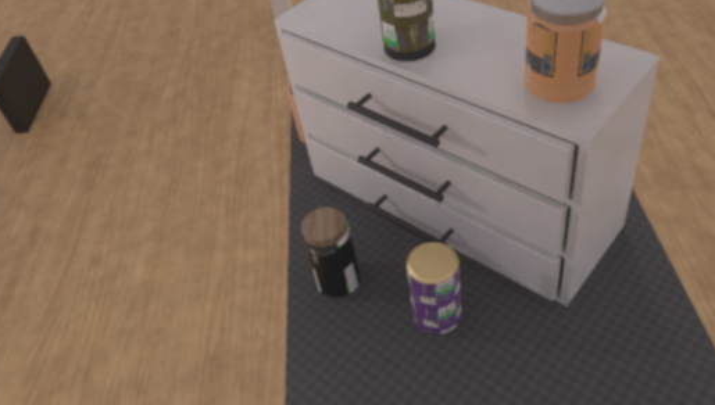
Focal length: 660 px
point (690, 144) or point (360, 153) in front	Point (360, 153)
depth order the can at (435, 287) vs point (578, 47) - farther	The can at (435, 287)
depth offset the bottle at (404, 0) relative to the jar at (564, 39)	100mm
farther of point (321, 264) and point (329, 176)	Point (329, 176)
lens-to-point (454, 49) distance	827mm
viewer distance to point (433, 260)	830mm
